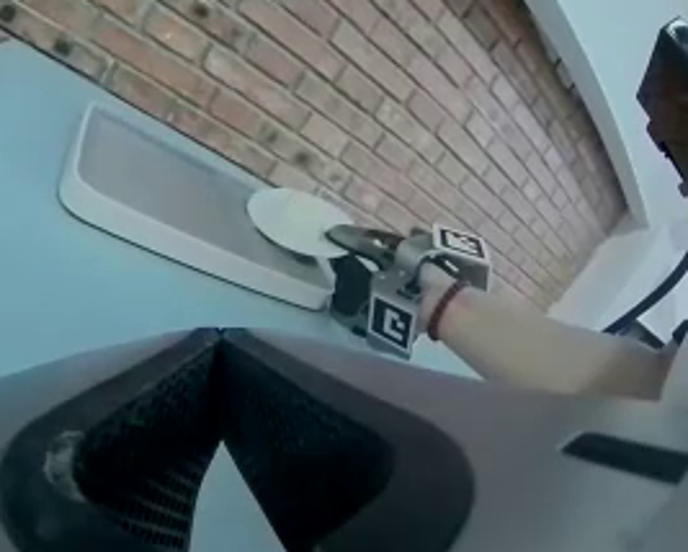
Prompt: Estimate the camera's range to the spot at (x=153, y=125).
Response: It's roughly 562 millimeters from the lens.

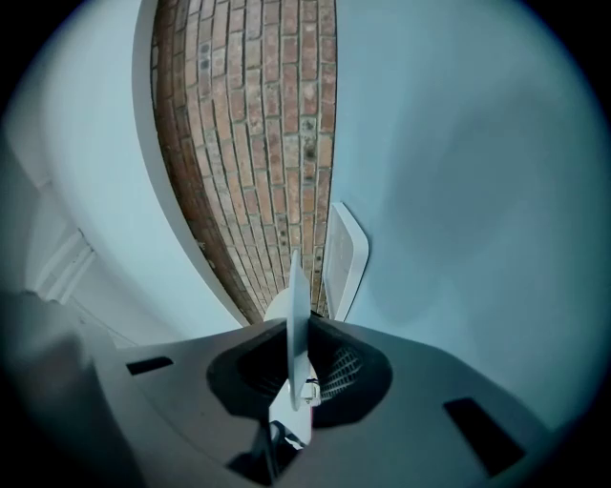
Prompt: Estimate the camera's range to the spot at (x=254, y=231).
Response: It's roughly 672 millimeters from the lens.

